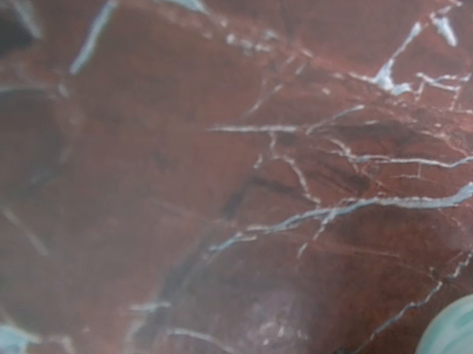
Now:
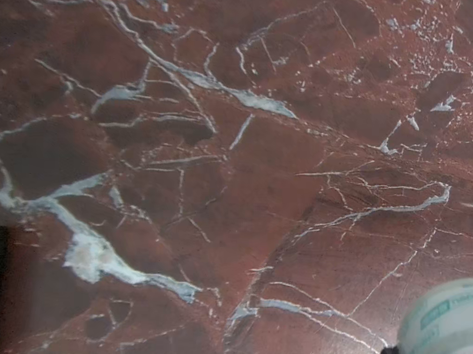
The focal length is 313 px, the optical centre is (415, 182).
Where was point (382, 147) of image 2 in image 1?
[379, 78]
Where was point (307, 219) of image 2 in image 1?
[233, 216]
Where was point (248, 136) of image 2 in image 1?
[107, 46]
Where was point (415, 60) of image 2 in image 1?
out of view
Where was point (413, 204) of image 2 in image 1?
[439, 195]
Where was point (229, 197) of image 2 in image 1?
[78, 170]
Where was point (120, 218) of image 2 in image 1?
out of view
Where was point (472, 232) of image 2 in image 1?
out of view
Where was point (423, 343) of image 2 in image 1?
moved
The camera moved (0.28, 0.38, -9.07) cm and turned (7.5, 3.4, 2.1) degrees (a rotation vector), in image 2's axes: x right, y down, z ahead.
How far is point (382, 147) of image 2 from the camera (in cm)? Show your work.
Same point in image 1: (379, 78)
Lens distortion: small, but non-square pixels can throw off triangulation
Depth by eye ≈ 18.5 cm
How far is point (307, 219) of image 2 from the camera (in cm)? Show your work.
Same point in image 1: (233, 216)
Lens distortion: small
With the camera's turn undone = (233, 216) rotated by (-7.5, -3.4, -2.1) degrees = (204, 268)
Disparity in x = 204 − 307 = -103 px
Pixels from centre = 204 − 415 = -211 px
Depth = (focal length × move right − pixels from centre × move ahead) / disparity = (313 × 0.28 − (-211) × (-9.07)) / (-103) = (87.64 − 1913.77) / (-103) = -1826.13 / (-103) = 17.7 cm
